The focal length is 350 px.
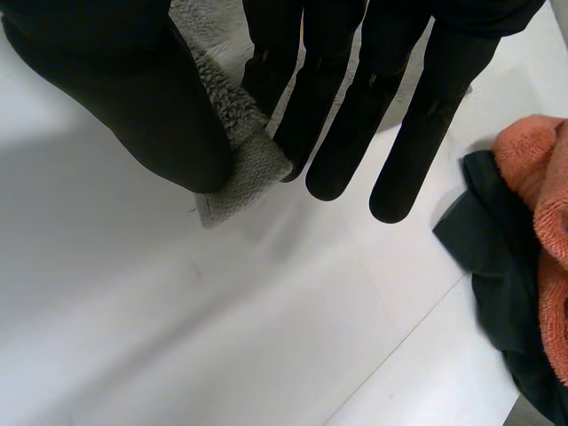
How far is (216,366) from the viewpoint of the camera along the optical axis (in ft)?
0.601

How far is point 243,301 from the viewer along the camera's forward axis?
0.640 ft

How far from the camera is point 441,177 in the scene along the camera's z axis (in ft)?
0.985

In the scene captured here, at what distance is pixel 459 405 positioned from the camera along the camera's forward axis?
0.271m

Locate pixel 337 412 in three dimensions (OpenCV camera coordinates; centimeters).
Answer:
(3.5, 12.6, 21.6)

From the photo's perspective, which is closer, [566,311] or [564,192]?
[564,192]

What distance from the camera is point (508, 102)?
1.272 feet

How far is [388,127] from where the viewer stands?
0.905 ft

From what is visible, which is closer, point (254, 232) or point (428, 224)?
point (254, 232)

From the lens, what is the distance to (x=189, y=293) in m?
0.181

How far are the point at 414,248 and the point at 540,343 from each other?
129mm

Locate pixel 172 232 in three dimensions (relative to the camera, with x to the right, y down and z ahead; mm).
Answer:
(-56, 12, 181)

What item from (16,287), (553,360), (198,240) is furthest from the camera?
(553,360)

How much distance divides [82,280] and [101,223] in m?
0.027

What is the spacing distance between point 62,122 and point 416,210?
0.244 m

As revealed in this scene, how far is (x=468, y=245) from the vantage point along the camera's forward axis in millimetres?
278

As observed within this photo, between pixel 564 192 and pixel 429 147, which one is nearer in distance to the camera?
pixel 429 147

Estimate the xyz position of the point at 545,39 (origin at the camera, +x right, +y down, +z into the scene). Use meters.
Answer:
(0.368, -0.238, 0.482)

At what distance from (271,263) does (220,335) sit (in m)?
0.049

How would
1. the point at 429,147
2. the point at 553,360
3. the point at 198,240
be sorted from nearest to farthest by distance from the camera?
the point at 429,147, the point at 198,240, the point at 553,360

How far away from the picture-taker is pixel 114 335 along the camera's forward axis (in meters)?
0.162

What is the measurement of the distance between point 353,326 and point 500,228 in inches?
6.09

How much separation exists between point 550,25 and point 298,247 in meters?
0.558
